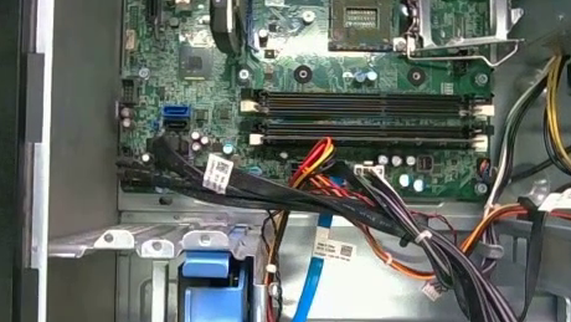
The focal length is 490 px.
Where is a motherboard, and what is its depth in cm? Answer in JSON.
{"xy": [268, 14], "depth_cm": 32.8}
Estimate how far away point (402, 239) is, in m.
0.272
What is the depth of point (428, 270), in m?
0.333
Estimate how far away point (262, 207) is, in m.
0.263
